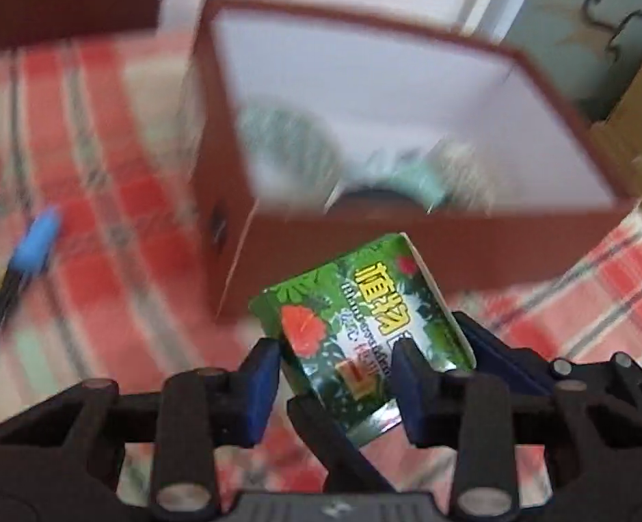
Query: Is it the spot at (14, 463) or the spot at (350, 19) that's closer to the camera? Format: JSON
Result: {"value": "spot at (14, 463)"}
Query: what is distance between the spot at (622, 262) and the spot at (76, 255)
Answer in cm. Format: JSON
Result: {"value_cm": 43.4}
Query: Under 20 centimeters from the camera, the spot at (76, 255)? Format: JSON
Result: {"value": false}
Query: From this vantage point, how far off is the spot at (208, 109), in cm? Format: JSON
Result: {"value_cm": 26.0}
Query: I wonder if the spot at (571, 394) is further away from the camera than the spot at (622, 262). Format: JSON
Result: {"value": false}
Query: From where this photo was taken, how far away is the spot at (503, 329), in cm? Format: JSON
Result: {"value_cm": 32.3}
